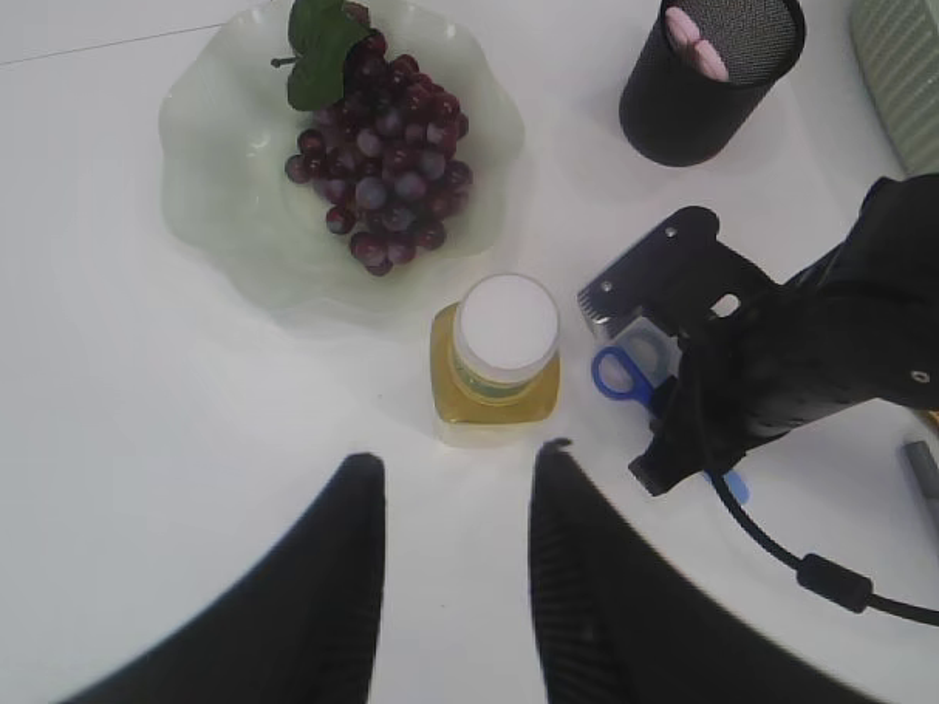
Under 100 centimetres from my fingertips to the grape near 297,174?
Yes
fingers -> the pen holder near 727,37: lateral, vertical, depth (centimetres)? Positive means right and down and forward.
16.0, -5.9, 37.1
So if I just push forward from here, do I pass within 3 centimetres of the bottle?
No
Q: lateral offset of the plate near 229,127 from the end effector's fingertips. (in centimetres) Count right as positive.
-14.4
